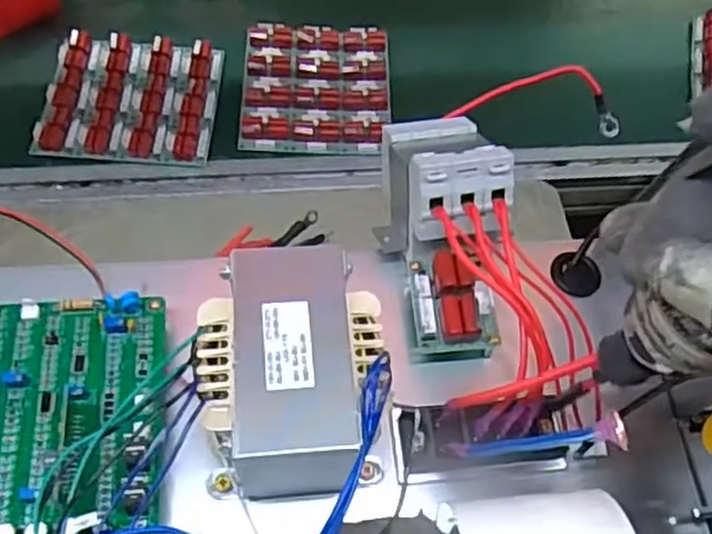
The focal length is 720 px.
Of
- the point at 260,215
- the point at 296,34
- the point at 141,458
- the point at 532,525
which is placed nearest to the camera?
the point at 532,525

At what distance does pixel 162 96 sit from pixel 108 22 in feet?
0.479

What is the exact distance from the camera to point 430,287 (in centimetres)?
40.0

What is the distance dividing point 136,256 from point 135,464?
1.325ft

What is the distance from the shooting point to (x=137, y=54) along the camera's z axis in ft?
2.686

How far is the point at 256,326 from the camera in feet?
1.034

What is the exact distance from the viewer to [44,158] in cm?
75.1

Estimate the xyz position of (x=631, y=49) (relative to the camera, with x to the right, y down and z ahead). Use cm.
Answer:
(33.9, -26.7, 88.3)

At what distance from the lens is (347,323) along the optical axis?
0.330 metres

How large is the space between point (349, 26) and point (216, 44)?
0.159m

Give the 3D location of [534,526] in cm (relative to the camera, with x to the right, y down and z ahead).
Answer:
(7.4, 10.7, 29.7)

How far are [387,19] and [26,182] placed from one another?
44.9 centimetres

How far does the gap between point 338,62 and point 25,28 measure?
36.8 centimetres

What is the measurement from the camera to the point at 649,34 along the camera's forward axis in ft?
2.936

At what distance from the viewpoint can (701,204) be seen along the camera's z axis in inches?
8.37

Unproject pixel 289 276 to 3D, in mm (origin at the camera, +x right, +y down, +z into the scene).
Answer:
(-30, 5, 327)

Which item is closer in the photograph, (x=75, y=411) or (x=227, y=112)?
(x=75, y=411)

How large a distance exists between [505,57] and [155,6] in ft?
1.412

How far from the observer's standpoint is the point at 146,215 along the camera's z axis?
2.379ft

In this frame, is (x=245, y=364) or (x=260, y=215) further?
(x=260, y=215)

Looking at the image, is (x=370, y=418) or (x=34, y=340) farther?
(x=34, y=340)

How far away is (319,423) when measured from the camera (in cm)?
30.3

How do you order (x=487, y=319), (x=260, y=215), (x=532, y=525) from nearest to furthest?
(x=532, y=525)
(x=487, y=319)
(x=260, y=215)
